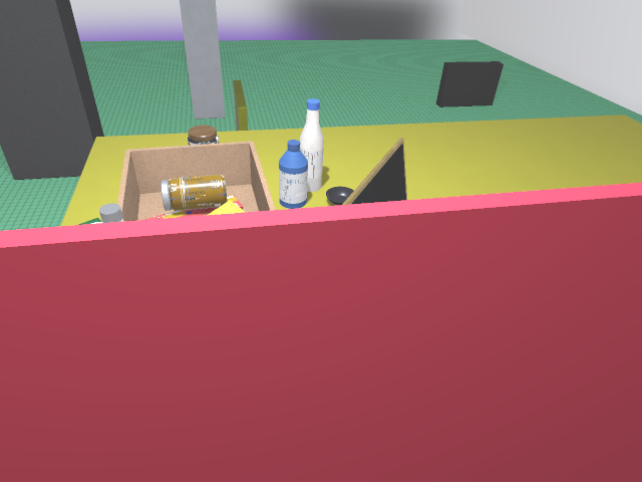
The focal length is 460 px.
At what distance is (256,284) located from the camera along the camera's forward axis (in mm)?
371

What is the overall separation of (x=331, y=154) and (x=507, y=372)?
96.0 centimetres

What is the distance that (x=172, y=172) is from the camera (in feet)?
3.73

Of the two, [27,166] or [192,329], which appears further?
[27,166]

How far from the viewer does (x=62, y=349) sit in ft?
1.21

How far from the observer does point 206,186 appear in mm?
951

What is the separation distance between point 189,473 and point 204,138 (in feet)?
2.67

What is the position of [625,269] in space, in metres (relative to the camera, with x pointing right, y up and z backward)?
(0.305, -0.029, -0.461)

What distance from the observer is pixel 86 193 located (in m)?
1.15

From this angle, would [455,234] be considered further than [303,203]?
No

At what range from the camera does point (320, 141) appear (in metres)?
1.12

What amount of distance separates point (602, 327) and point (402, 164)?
59.3 centimetres

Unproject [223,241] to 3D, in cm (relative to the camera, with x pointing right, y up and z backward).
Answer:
(-7.2, 0.0, -33.8)

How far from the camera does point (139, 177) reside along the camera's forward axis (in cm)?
112.3

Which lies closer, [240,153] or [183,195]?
[183,195]

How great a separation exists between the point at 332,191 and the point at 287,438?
74.9cm

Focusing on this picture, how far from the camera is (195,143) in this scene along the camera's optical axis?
1.14 meters
